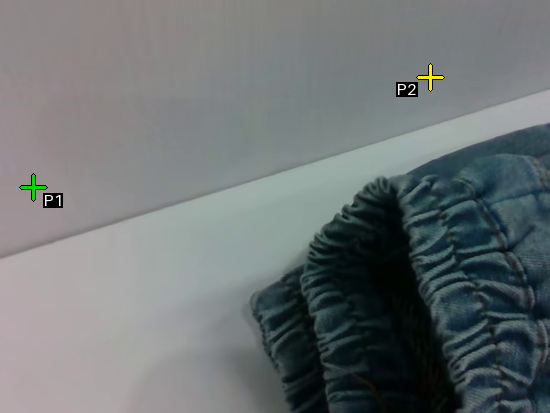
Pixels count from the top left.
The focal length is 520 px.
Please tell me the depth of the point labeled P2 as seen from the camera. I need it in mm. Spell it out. three hundred eight millimetres
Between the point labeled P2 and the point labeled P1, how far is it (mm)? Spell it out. two hundred twenty-four millimetres
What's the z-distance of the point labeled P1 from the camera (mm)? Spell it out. two hundred fifty-six millimetres
